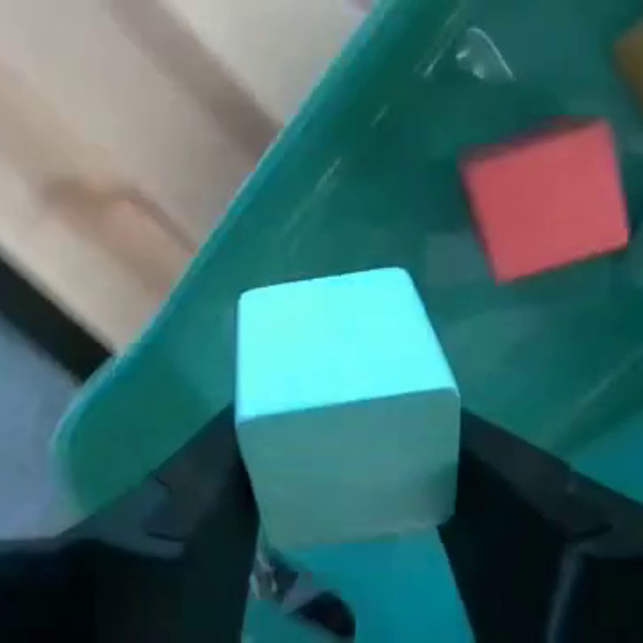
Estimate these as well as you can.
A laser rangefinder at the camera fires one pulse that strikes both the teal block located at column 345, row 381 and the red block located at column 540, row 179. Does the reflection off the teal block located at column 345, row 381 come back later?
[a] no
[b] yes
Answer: [a] no
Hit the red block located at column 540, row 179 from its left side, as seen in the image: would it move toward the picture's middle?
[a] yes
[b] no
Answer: [b] no
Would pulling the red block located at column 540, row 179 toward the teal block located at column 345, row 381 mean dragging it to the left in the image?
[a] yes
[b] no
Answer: [a] yes
